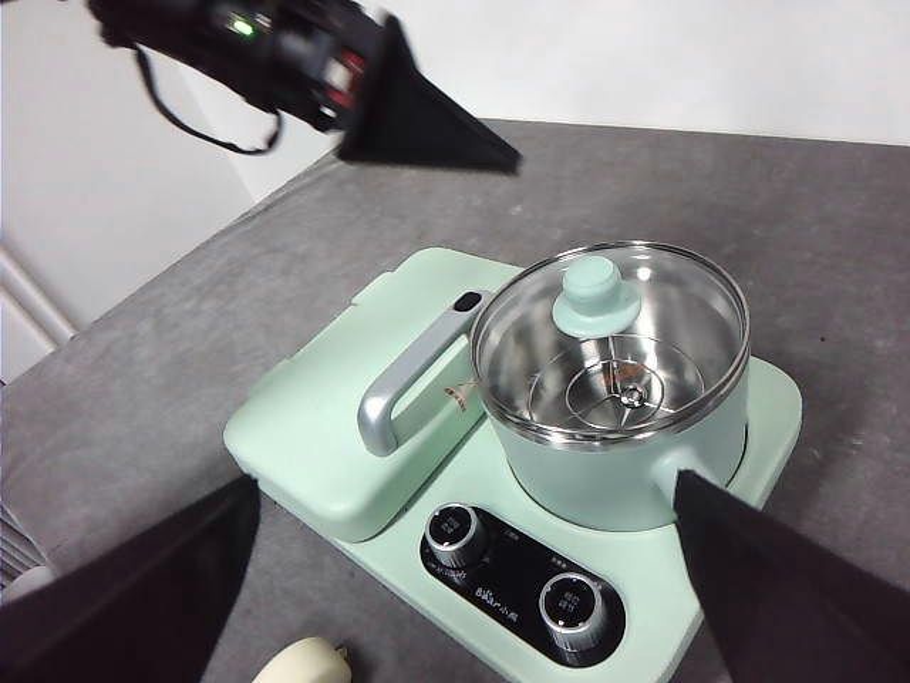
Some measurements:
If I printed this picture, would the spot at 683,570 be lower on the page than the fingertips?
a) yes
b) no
a
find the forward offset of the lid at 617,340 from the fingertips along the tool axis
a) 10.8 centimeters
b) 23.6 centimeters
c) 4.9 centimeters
b
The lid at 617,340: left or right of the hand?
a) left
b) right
b
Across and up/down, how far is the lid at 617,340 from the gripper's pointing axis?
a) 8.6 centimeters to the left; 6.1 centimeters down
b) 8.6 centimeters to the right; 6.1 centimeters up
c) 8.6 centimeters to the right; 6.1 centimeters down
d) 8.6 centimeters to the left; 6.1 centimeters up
c
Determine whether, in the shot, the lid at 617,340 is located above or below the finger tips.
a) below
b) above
b
